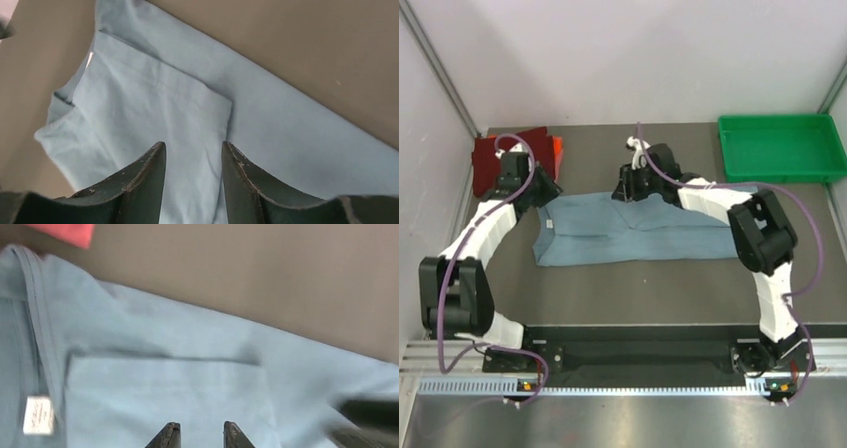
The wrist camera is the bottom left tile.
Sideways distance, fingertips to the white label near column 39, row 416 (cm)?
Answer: left by 10.7
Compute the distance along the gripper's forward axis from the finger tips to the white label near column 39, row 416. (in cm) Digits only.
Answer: 4.6
